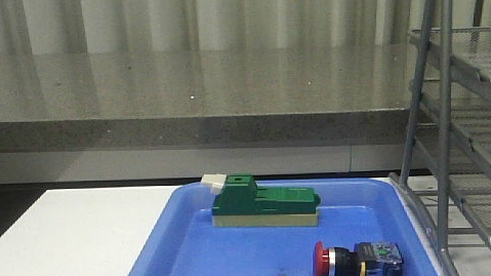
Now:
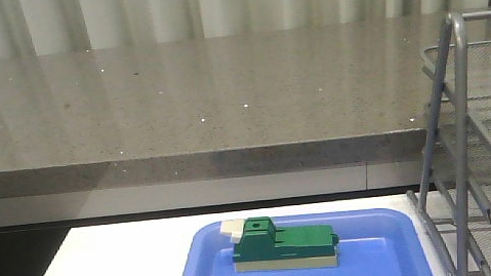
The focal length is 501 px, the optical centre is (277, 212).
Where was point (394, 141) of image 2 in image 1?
[379, 119]
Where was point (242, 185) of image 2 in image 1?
[226, 156]
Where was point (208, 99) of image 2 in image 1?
[199, 85]
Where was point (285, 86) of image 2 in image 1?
[275, 80]
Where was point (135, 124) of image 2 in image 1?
[124, 98]
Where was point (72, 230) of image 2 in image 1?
[49, 190]
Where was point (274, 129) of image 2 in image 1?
[262, 105]
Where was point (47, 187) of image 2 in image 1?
[28, 143]
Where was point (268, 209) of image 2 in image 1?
hidden
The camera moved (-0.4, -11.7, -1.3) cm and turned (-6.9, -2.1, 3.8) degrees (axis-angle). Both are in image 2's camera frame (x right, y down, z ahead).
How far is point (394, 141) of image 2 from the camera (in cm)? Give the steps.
In image 1: (379, 119)
Lens distortion: small
Corrected for the turn = (379, 119) rotated by (6.9, 2.1, -3.8) degrees = (393, 46)
Parallax in y = 46 - 141 = -95 px
Pixels from centre = 46 - 212 = -166 px
Depth = (focal length * move down - pixels from centre * move ahead) / parallax = (501 * (-11.7) - (-166) * (-1.3)) / (-95) = (-5861.7 - 215.8) / (-95) = -6077.5 / (-95) = 64.0 cm
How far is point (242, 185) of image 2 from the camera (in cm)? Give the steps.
In image 1: (226, 156)
Lens distortion: small
Corrected for the turn = (226, 156) rotated by (6.9, 2.1, -3.8) degrees = (238, 97)
Parallax in y = 97 - 185 = -88 px
Pixels from centre = 97 - 212 = -115 px
Depth = (focal length * move down - pixels from centre * move ahead) / parallax = (501 * (-11.7) - (-115) * (-1.3)) / (-88) = (-5861.7 - 149.5) / (-88) = -6011.2 / (-88) = 68.3 cm
